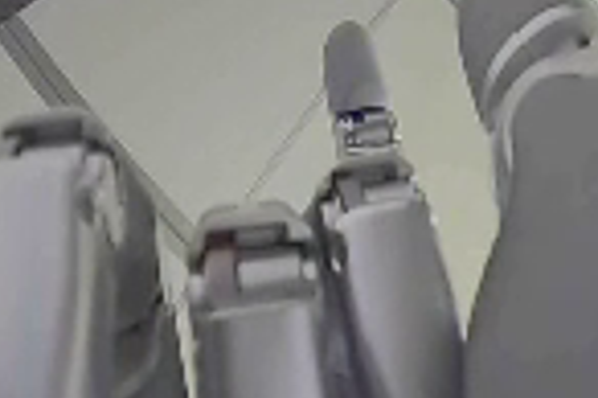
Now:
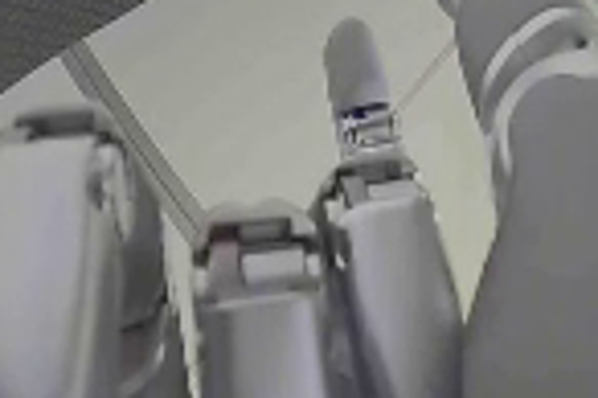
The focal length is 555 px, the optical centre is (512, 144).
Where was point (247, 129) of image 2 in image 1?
[192, 93]
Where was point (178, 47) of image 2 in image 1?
[118, 17]
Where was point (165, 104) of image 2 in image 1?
[108, 76]
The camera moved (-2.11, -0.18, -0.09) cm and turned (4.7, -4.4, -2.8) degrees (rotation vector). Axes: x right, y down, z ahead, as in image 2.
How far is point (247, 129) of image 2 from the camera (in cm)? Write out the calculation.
Match in image 1: (192, 93)
Lens distortion: too large to triangulate
Depth by eye ≈ 107.2 cm
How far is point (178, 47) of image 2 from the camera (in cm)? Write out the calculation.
Match in image 1: (118, 17)
Lens distortion: too large to triangulate
Depth by eye ≈ 97.9 cm
